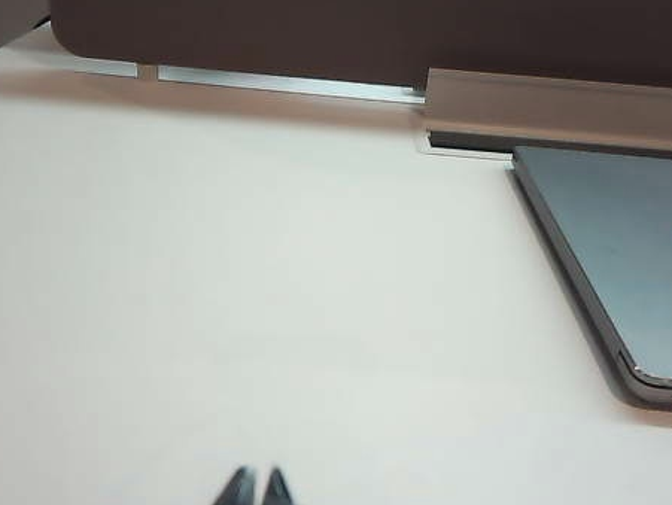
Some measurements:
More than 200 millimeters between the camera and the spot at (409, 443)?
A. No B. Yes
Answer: B
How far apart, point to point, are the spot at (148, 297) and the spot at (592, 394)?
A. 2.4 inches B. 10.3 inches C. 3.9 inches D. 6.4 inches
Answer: B
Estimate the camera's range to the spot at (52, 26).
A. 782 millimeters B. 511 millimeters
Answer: A
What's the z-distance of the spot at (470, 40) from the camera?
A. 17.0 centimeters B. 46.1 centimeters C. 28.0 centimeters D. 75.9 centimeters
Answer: D
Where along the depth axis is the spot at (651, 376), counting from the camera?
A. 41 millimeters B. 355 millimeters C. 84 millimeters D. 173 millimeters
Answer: B
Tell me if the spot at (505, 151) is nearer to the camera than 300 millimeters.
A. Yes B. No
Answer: B
